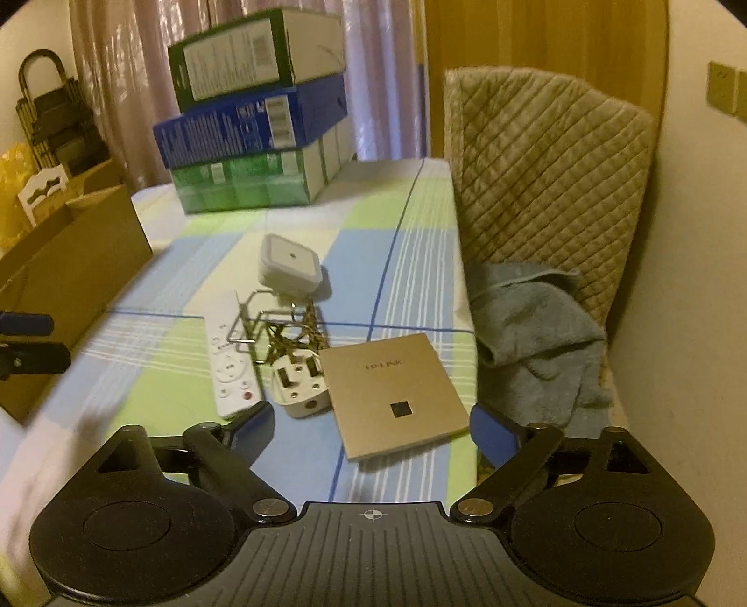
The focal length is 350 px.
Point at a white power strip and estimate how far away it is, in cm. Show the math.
Pixel: (297, 384)
Edges: (289, 355), (306, 416)
Span in the image = √((306 − 289)² + (416 − 355)²) = 63 px
Physical span ≈ 4.9 cm
Depth = focal length × physical span / span in the image = 350 × 4.9 / 63 = 27.2 cm
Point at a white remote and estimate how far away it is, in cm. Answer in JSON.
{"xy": [237, 388], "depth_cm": 26.5}
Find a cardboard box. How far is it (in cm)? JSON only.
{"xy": [276, 47], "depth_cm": 34.1}
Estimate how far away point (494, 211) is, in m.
0.60
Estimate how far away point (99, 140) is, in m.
1.39
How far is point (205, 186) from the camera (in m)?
0.51
